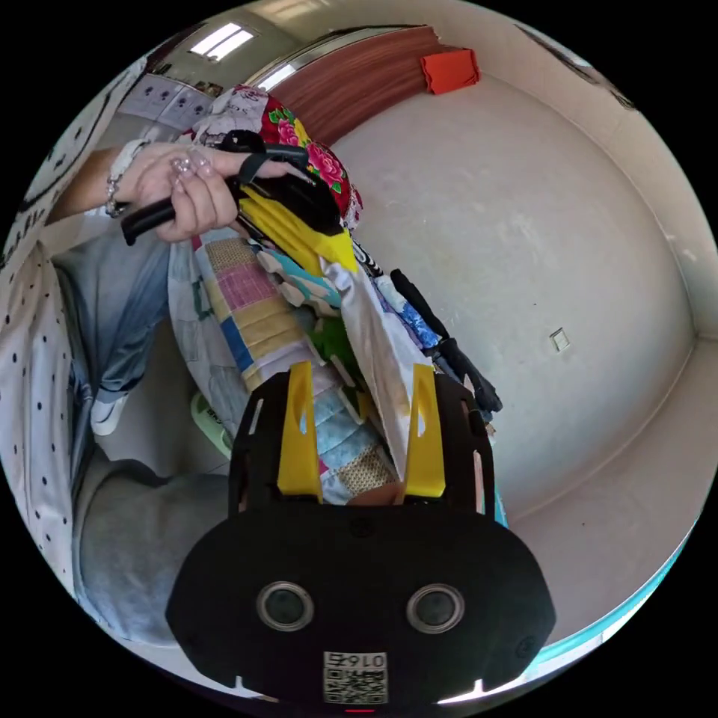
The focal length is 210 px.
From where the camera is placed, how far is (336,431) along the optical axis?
0.233 metres

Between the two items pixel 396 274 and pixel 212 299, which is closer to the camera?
pixel 212 299

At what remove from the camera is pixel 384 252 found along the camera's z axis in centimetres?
119.4

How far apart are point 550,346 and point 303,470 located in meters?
1.449

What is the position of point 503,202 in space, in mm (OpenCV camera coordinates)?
(858, -986, 862)

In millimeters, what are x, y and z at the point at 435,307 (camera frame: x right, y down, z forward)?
(431, -338, 1155)

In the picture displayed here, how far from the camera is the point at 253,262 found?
0.882 feet

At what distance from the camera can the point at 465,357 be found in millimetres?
891

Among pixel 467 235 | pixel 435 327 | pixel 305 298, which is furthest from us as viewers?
pixel 467 235

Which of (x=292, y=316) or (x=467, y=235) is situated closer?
(x=292, y=316)

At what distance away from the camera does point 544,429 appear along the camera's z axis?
40.20 inches

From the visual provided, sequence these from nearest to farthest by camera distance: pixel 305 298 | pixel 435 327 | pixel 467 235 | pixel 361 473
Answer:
pixel 361 473 < pixel 305 298 < pixel 435 327 < pixel 467 235

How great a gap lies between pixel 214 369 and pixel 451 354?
811 mm

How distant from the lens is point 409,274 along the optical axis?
3.842 ft

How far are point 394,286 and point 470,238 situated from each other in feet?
2.080

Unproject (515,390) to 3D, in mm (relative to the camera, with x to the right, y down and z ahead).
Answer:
(930, 147, 1064)

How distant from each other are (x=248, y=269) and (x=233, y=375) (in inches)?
6.04

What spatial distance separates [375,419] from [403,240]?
124.6cm

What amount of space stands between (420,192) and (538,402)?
1513 millimetres

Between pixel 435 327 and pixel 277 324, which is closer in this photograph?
pixel 277 324

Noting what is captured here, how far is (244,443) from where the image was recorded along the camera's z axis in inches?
2.74

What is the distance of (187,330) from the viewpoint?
275 millimetres

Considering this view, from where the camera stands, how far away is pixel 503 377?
1.081 m
